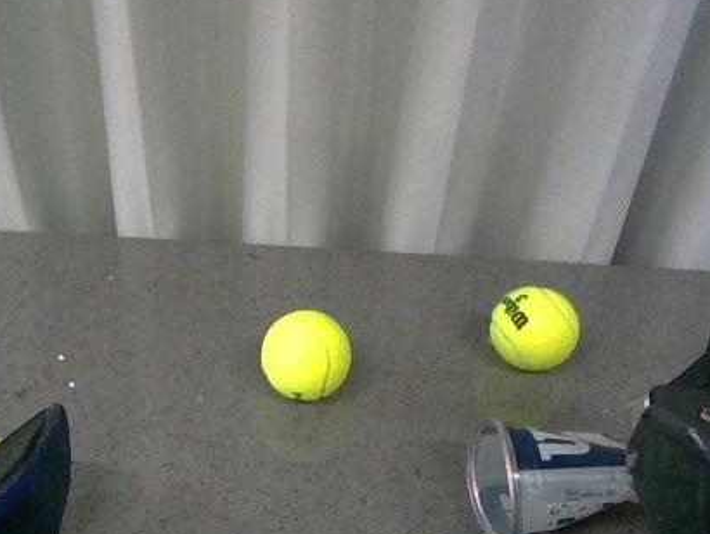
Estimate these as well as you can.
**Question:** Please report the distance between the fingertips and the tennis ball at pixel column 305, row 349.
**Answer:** ~397 millimetres

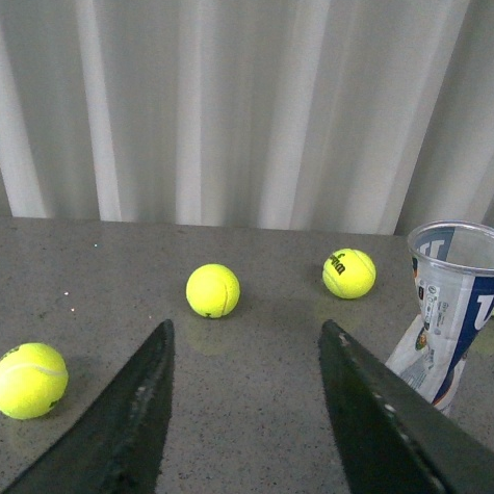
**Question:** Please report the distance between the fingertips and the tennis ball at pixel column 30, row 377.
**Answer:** ~324 millimetres

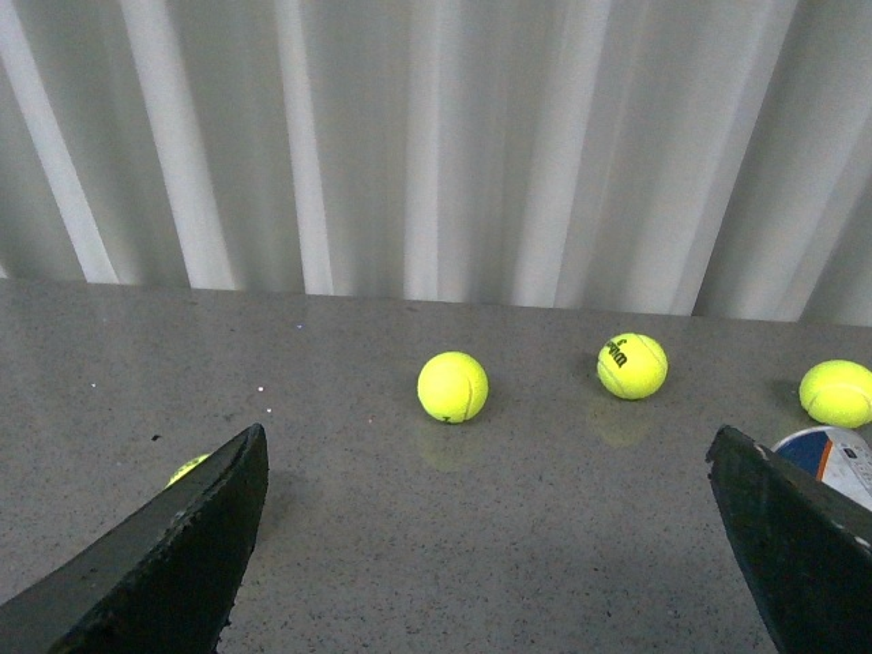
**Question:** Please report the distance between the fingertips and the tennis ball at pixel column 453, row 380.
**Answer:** ~396 millimetres

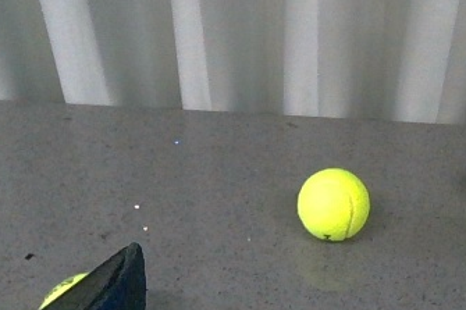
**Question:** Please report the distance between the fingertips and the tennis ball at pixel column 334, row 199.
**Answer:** ~396 millimetres

